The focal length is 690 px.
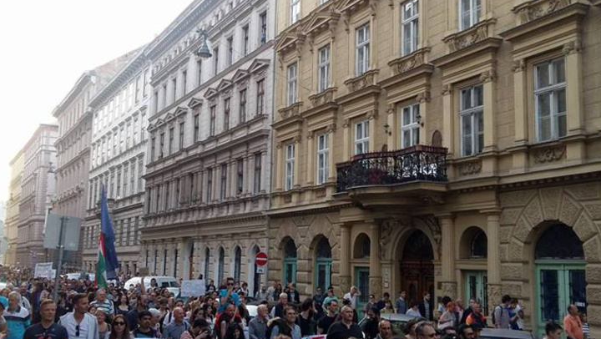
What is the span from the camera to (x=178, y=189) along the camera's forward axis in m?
45.7

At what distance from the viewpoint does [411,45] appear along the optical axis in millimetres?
24494

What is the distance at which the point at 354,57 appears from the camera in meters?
27.4

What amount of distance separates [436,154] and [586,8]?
622 centimetres

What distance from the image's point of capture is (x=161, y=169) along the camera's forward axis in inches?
1914

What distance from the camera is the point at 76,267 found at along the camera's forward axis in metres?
68.1

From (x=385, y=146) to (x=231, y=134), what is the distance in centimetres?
1567

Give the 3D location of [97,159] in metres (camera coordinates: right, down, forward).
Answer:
(-20.86, -0.99, 69.75)

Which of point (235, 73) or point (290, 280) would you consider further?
point (235, 73)

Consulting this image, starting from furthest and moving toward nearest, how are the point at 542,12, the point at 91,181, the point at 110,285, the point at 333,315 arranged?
1. the point at 91,181
2. the point at 110,285
3. the point at 542,12
4. the point at 333,315

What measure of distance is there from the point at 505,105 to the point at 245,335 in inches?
465

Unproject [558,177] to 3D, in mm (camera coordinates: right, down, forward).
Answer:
(6746, 208, 18170)

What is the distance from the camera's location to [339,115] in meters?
28.1

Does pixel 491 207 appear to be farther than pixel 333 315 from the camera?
Yes

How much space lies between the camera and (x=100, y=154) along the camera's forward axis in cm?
6846

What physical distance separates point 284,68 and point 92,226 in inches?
1605

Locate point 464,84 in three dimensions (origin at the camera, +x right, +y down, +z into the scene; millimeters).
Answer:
(5188, -2683, 21878)

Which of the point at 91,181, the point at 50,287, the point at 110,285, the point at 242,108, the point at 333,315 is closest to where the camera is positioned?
the point at 333,315

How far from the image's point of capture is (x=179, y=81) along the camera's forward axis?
157 ft

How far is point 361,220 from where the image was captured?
25722 millimetres

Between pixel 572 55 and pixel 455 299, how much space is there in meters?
7.93

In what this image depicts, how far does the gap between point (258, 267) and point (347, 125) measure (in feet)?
30.7
